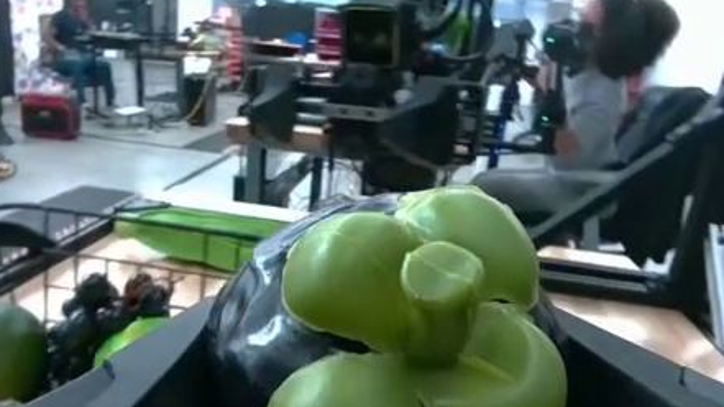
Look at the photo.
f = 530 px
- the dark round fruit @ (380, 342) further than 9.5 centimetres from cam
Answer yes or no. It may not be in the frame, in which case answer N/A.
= no
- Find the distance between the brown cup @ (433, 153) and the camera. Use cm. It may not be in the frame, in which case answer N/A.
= N/A
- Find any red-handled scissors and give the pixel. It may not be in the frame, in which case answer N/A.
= N/A
